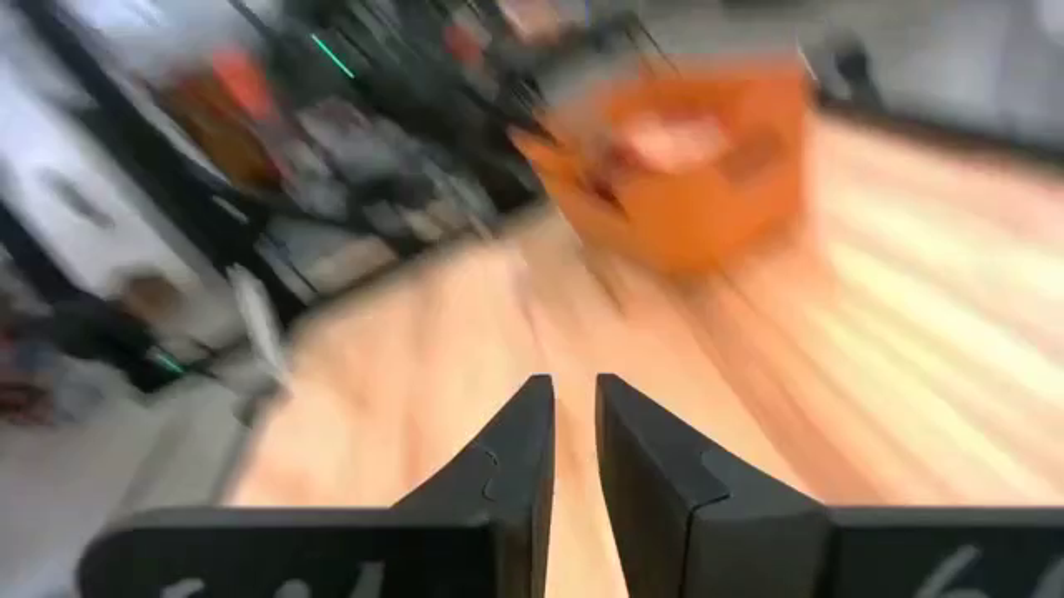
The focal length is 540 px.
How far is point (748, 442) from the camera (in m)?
0.319
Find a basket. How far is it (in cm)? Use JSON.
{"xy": [677, 218], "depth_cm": 41.8}
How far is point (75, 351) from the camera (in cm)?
72.3
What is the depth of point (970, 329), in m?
0.312
